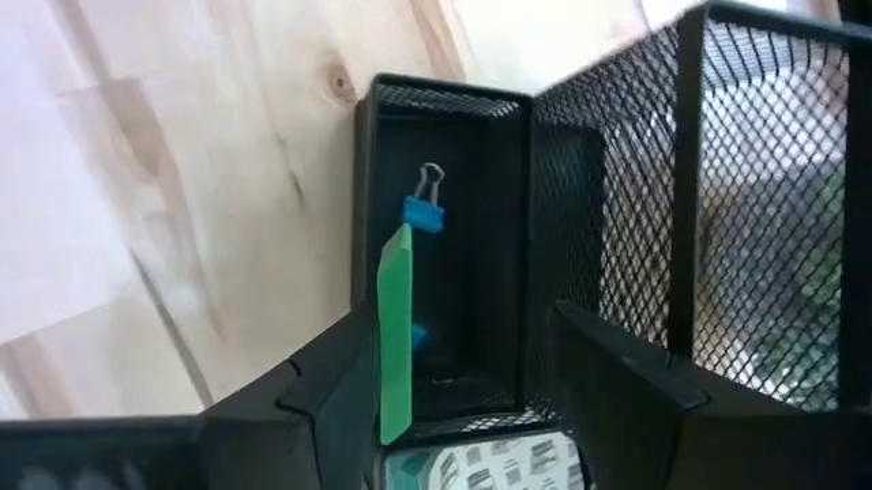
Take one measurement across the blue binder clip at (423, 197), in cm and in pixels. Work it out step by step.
Real size: about 2.5 cm
Opposite edges: (421, 229), (427, 164)
Size in pixels = sqrt((427 - 421)^2 + (229 - 164)^2) = 65 px
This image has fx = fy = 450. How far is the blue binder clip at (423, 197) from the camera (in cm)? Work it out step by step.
Distance from the camera = focal length * real size / size in pixels = 450 * 2.5 / 65 = 17.3 cm
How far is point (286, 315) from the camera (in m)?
0.155
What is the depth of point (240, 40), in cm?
14.8
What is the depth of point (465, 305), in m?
0.174
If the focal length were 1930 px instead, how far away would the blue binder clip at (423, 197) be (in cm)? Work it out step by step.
Distance from the camera = focal length * real size / size in pixels = 1930 * 2.5 / 65 = 74.2 cm
